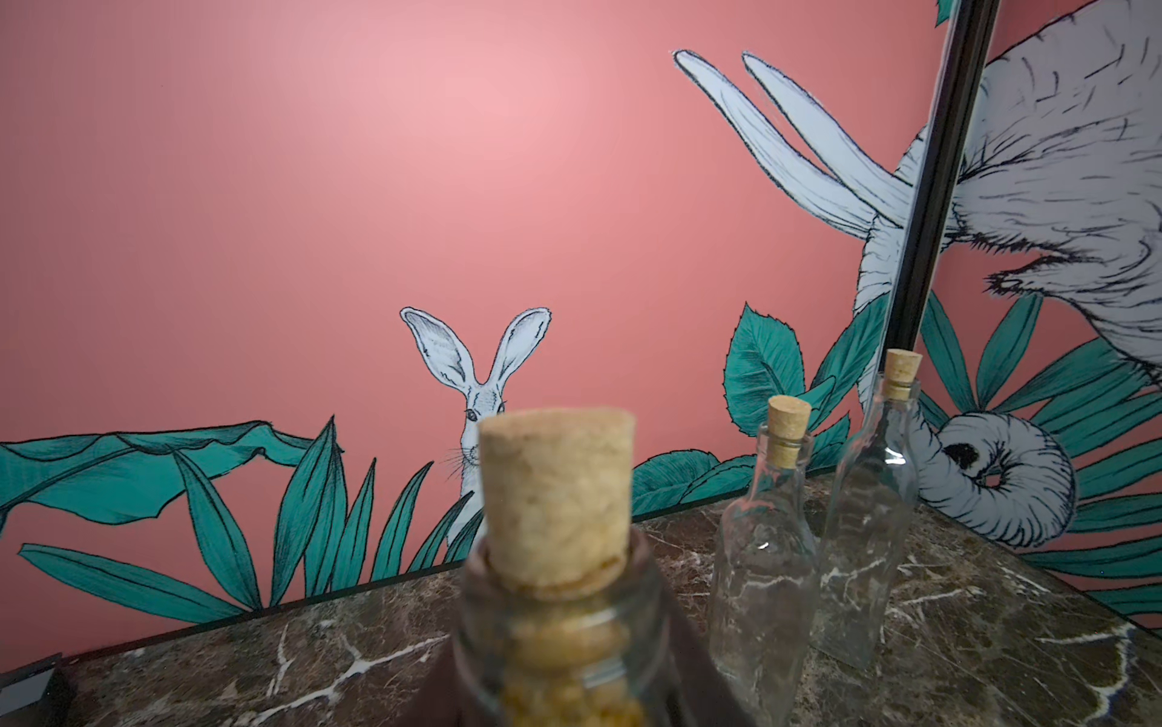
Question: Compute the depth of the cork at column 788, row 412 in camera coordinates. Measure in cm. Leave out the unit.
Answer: 23.0

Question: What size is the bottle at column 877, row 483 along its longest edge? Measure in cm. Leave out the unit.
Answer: 27.4

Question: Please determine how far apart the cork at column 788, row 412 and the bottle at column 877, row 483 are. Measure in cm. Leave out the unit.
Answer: 17.2

